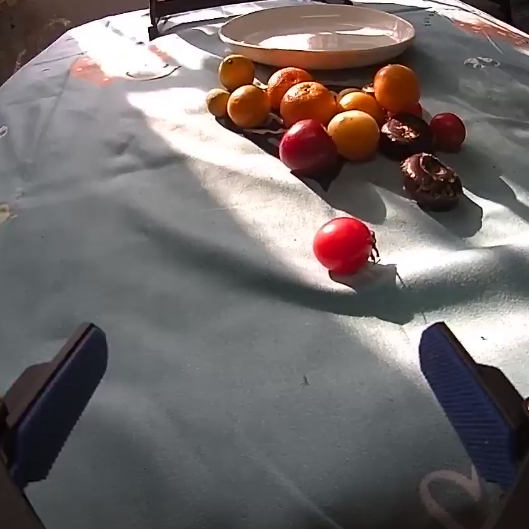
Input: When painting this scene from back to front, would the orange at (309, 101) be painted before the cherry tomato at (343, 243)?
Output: Yes.
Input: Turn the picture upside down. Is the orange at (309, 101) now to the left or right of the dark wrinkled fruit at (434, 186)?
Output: Right.
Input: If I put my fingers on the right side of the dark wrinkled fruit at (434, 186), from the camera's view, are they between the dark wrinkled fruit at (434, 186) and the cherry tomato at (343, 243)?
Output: No.
